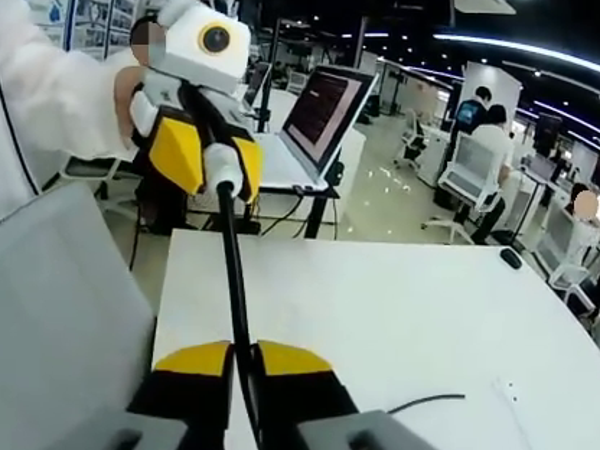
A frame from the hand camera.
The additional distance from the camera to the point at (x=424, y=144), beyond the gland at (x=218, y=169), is 398.2 centimeters.
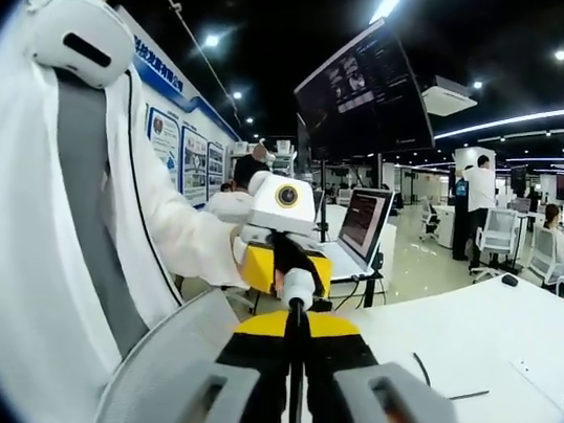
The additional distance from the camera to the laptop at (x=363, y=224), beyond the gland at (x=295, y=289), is 57.7 centimeters.
